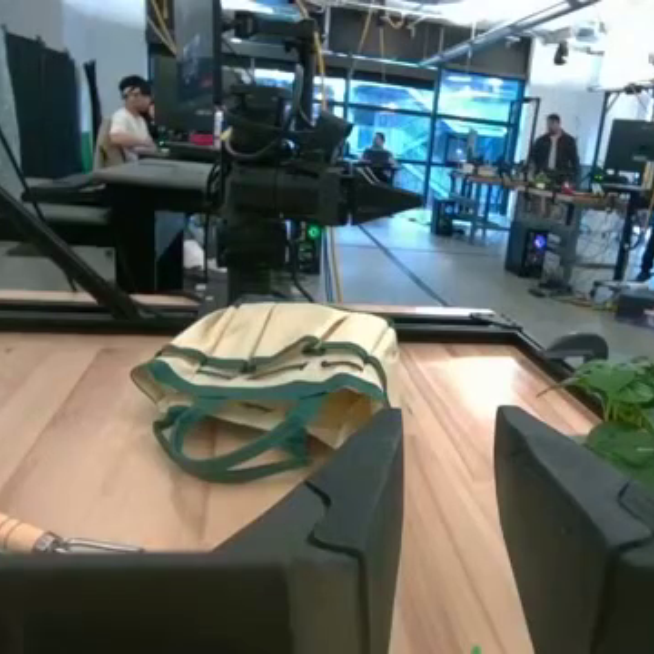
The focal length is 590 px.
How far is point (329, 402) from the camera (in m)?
0.44
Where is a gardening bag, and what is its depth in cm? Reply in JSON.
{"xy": [278, 369], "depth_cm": 44.0}
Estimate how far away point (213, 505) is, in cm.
40.1
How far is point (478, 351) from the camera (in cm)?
77.9
